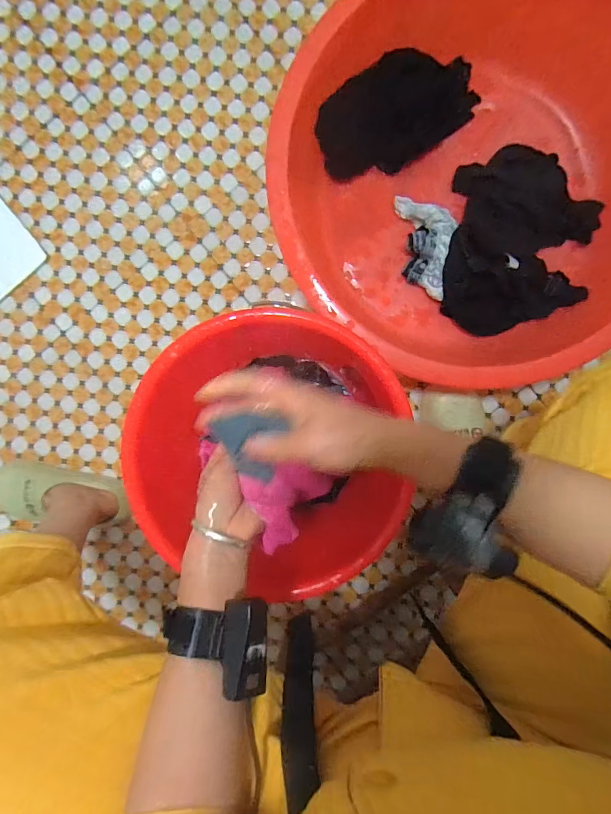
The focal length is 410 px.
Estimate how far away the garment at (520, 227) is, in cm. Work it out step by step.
Opposite edges: (509, 144), (509, 330)
True size ≈ 29.6 cm
Apparent size = 330 - 144 = 186 px
Distance from the camera = focal length · true size / apparent size = 410 · 29.6 / 186 = 65.2 cm
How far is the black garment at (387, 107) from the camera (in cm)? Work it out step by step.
Opposite edges: (324, 167), (471, 65)
True size ≈ 28.9 cm
Apparent size = √((471 - 324)² + (167 - 65)²) = 179 px
Distance from the camera = focal length · true size / apparent size = 410 · 28.9 / 179 = 66.2 cm
